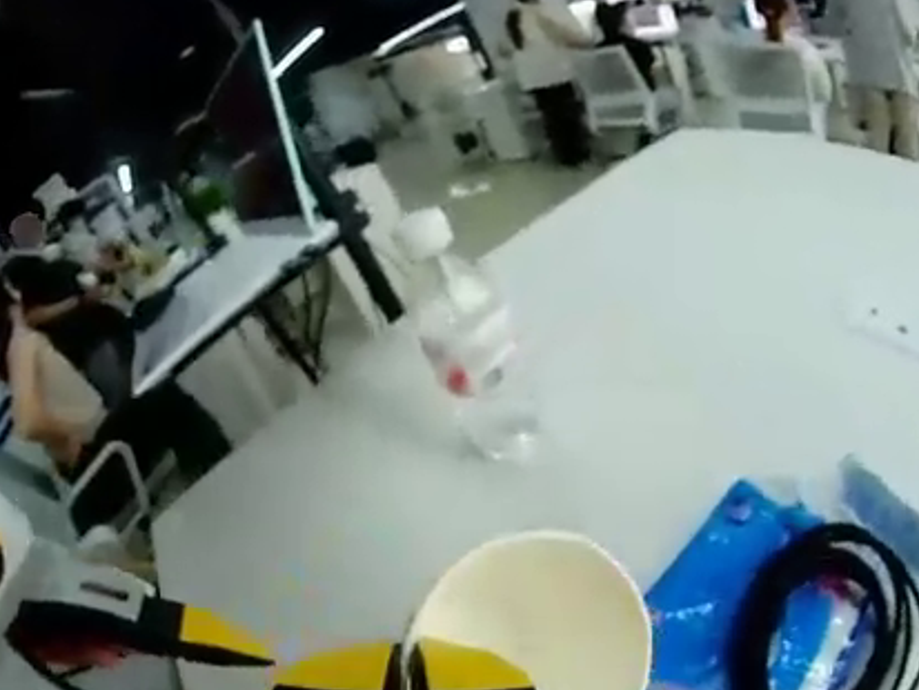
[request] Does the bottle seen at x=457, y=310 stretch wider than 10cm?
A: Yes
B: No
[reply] B
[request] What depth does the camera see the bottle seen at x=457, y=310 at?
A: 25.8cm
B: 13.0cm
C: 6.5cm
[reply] A
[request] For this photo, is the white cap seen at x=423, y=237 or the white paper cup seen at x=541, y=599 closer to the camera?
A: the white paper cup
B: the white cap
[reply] A
